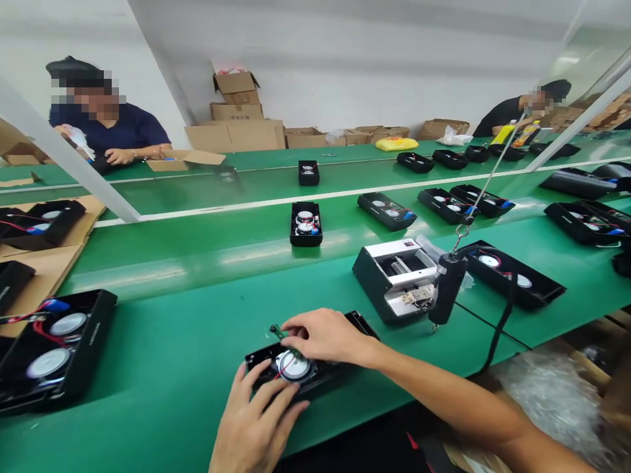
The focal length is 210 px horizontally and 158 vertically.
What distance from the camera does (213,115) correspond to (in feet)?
6.905

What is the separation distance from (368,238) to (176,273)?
1.910ft

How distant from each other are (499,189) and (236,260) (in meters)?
1.369

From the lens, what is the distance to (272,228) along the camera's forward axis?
0.726 m

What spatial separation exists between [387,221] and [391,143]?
3.288 feet

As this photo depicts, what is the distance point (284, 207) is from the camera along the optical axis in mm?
781

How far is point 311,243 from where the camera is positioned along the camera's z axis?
61.1 cm

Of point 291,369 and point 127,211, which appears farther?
point 127,211

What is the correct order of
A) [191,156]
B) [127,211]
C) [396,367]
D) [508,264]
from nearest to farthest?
1. [396,367]
2. [508,264]
3. [127,211]
4. [191,156]

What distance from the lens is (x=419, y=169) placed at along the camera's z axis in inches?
45.12

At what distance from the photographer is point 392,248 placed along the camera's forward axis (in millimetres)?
448

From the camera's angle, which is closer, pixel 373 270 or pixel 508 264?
pixel 373 270

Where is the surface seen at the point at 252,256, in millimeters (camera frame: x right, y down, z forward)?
(-189, 78, 620)

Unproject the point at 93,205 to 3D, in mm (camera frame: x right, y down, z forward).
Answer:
(-836, -154, 787)

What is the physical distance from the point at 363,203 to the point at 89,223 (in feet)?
3.130

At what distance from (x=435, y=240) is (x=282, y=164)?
2.921 feet

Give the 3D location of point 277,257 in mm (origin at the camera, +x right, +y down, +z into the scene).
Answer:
(-116, 82, 623)

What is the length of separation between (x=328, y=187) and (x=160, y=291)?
2.774 feet

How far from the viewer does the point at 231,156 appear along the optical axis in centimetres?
121.8

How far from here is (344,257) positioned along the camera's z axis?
2.154 ft

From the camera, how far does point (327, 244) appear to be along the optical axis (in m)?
0.687

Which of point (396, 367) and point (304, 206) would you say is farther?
point (304, 206)

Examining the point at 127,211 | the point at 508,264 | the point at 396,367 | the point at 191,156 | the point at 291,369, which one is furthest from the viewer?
the point at 191,156
